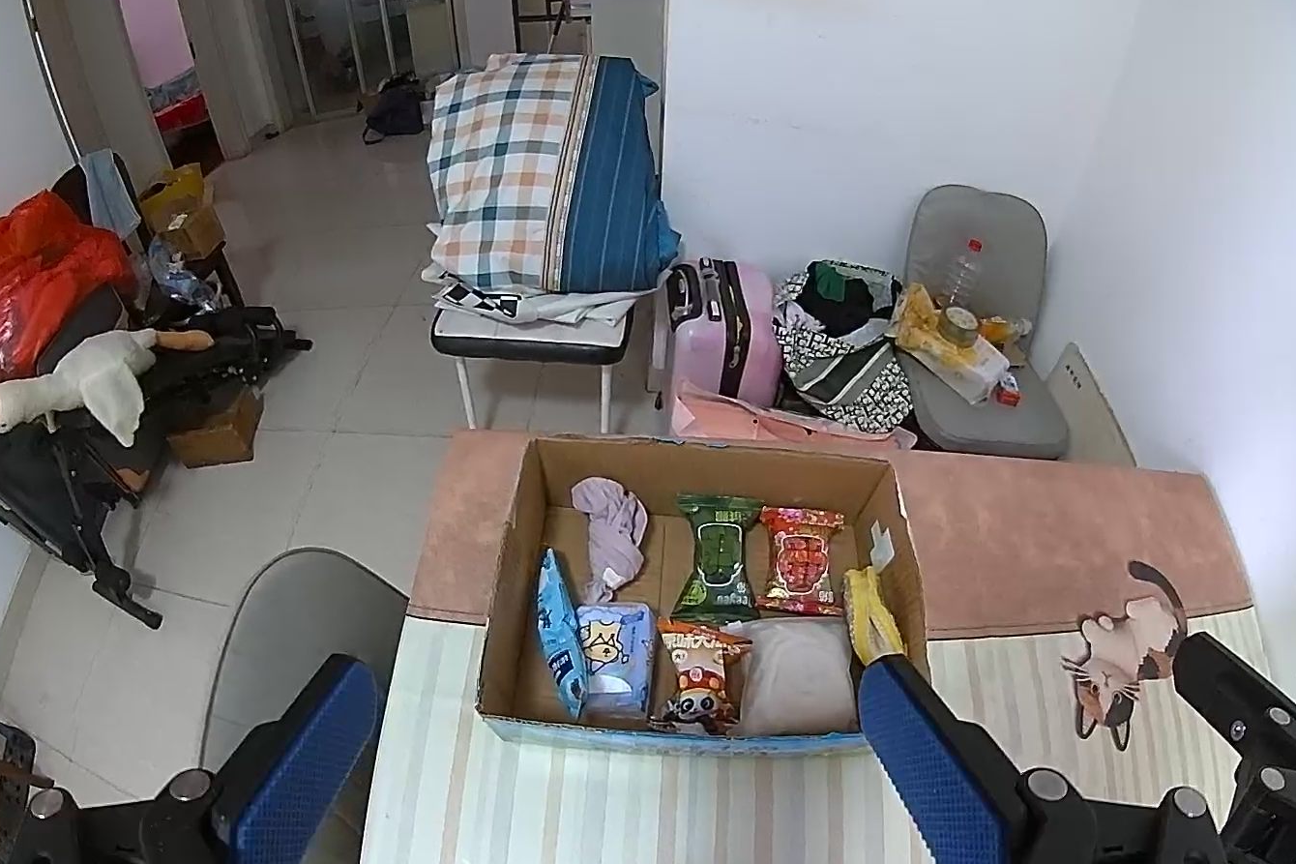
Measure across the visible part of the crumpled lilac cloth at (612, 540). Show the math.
Physical size ≈ 10.2 cm
Edges: (605, 478), (619, 590)
Size in the image = sqrt((619 - 605)^2 + (590 - 478)^2) = 113 px
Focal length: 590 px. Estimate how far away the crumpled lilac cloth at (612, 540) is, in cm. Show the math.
Distance = focal length * physical size / size in the image = 590 * 10.2 / 113 = 53.3 cm
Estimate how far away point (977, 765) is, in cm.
7.2
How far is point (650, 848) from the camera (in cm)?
41.9
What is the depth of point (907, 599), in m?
0.45
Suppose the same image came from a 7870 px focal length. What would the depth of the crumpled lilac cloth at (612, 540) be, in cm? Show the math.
Distance = focal length * physical size / size in the image = 7870 * 10.2 / 113 = 710.4 cm
